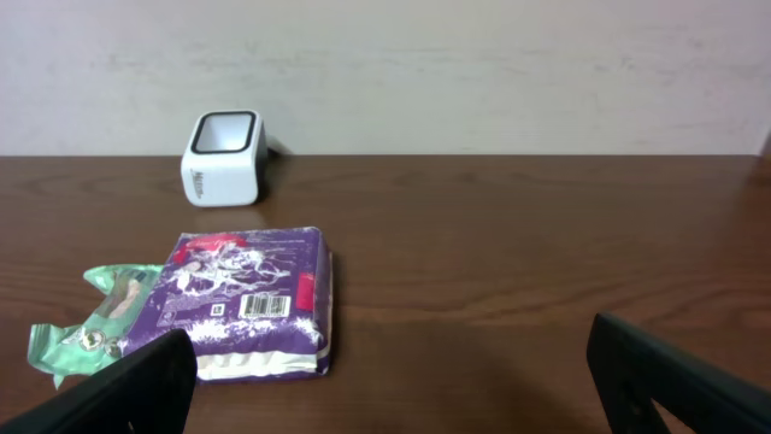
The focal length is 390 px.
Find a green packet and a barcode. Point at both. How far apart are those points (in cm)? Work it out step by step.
Green packet: pixel (74, 350), depth ≈ 24.8 cm
Barcode: pixel (260, 306), depth ≈ 25.4 cm
Offset across the image ≈ 12.1 cm
Depth offset = 25.4 − 24.8 = 0.6 cm
Straight-line distance = √(offset across the image² + depth offset²) = √(12.1² + 0.6²) = 12.1 cm
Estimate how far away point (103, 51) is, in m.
0.548
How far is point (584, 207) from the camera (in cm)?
46.4
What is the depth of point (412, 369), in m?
0.277
